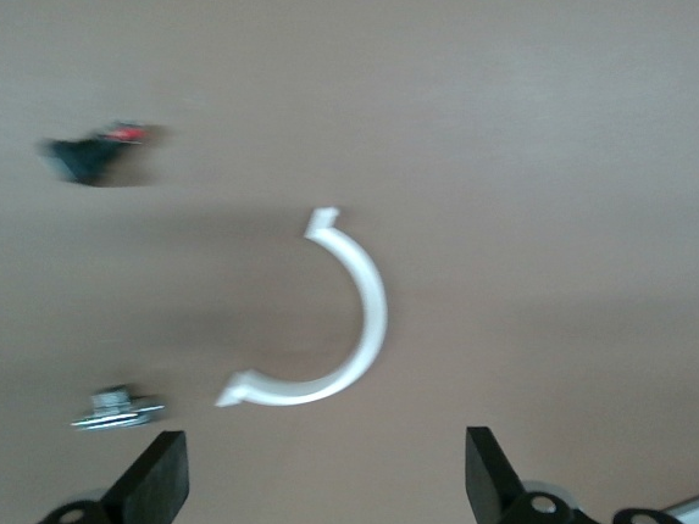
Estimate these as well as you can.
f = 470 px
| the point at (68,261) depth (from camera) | 40.7 cm |
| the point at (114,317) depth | 41.6 cm |
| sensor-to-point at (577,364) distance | 42.0 cm |
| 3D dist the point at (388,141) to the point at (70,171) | 24.3 cm |
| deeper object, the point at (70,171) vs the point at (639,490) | the point at (639,490) |
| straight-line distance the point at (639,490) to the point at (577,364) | 15.0 cm |
